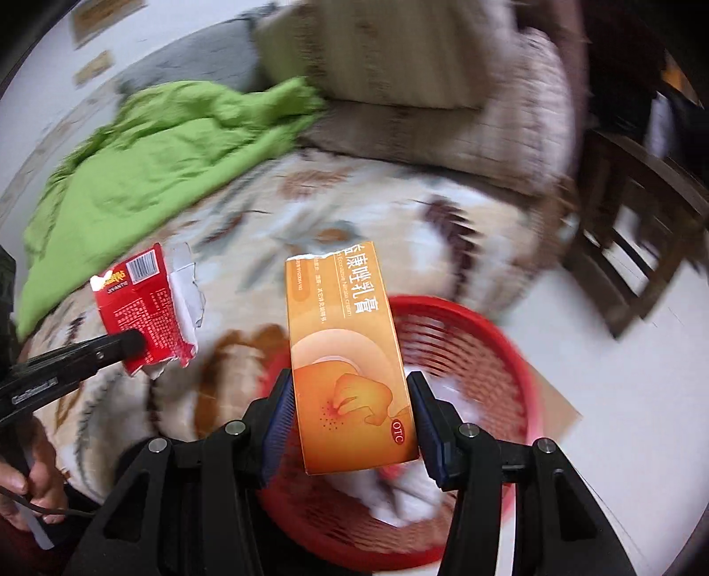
<question>What distance is the spot at pixel <498, 151> from the camera at?</question>
<answer>10.7 in.</answer>
<question>Estimate how far from the lens the spot at pixel <241, 340> is.</question>
<answer>10.0 in.</answer>
<question>From where this photo was taken, how far away is the spot at pixel <442, 475>?</question>
<answer>2.5 in.</answer>
<question>Estimate how far from the lens the spot at pixel <136, 388> is.</question>
<answer>9.4 in.</answer>
<question>what is distance of the spot at pixel <543, 325> to the camera</question>
<answer>24.1 in.</answer>
